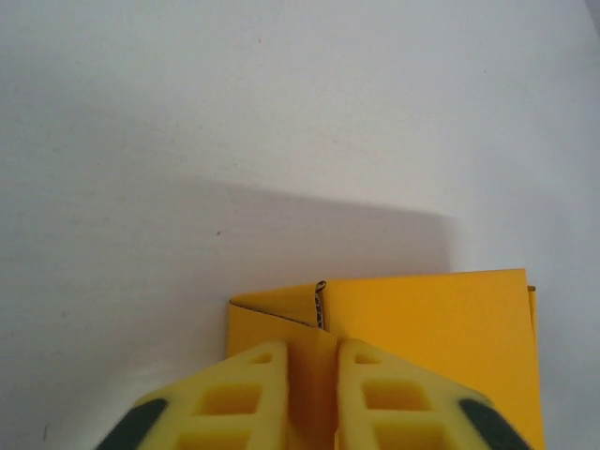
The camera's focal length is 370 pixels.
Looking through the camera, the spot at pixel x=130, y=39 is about 10 centimetres away.
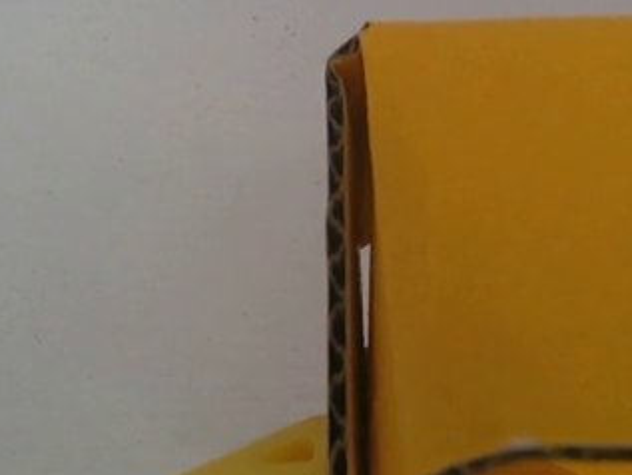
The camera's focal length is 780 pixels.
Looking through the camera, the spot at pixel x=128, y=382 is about 19 centimetres away.
